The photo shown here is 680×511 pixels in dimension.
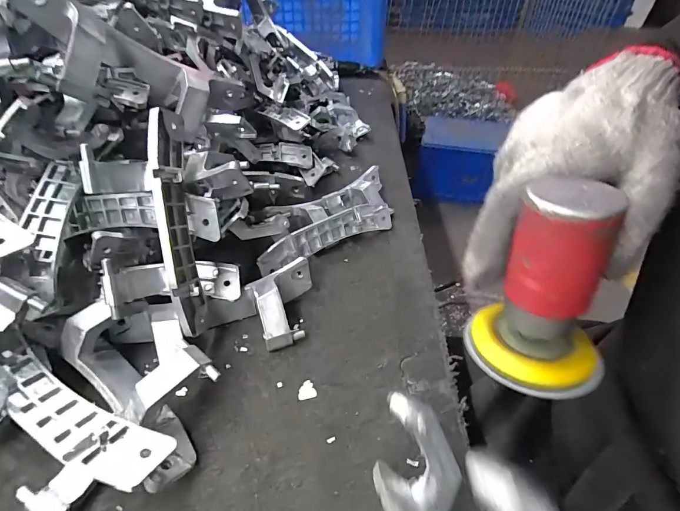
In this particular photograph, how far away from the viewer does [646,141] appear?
184mm

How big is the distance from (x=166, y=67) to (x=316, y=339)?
0.798 feet

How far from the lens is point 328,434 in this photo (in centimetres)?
23.1

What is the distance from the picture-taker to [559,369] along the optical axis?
7.80 inches

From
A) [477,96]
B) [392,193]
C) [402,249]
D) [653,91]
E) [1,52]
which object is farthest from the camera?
[477,96]

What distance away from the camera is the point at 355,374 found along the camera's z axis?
264 mm

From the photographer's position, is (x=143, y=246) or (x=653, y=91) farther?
(x=143, y=246)

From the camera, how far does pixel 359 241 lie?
1.245ft

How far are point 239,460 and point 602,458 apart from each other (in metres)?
0.233

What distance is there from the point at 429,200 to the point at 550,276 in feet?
5.891

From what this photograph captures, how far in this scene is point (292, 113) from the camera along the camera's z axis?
1.423 ft

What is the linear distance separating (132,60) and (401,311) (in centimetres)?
28.2

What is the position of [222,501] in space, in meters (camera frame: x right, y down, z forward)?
(-0.064, 0.135, 0.201)

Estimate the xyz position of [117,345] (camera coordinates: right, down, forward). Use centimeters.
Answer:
(-16.0, 6.5, 26.3)

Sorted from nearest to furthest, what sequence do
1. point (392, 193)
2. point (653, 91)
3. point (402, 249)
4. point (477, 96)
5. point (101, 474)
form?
point (101, 474) → point (653, 91) → point (402, 249) → point (392, 193) → point (477, 96)

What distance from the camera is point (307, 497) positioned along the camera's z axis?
0.205m

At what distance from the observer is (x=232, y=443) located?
0.737 feet

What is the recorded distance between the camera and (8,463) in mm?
213

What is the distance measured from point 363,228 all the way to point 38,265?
0.862 feet

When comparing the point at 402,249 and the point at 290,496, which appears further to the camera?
the point at 402,249

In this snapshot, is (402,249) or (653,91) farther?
(402,249)

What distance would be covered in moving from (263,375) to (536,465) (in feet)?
0.803

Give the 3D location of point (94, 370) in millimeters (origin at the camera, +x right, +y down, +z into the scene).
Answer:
(-158, 74, 235)
